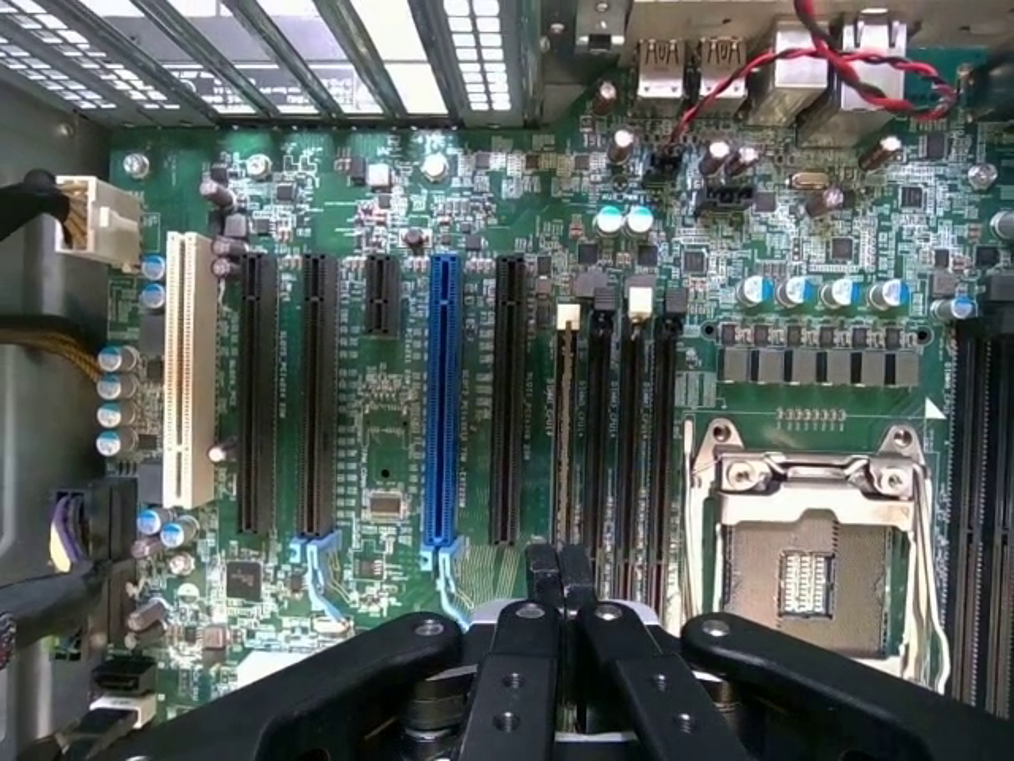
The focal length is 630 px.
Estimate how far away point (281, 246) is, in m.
0.20
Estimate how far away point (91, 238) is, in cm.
18.2
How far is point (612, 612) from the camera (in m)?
0.12
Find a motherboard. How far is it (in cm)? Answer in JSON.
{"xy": [420, 355], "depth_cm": 20.2}
